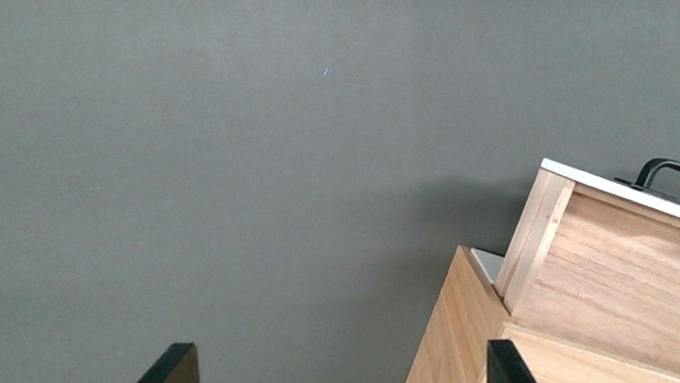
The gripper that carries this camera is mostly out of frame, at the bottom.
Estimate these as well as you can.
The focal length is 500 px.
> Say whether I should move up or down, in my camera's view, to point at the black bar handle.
up
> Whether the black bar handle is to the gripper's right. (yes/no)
yes
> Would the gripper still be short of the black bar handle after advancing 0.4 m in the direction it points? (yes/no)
no
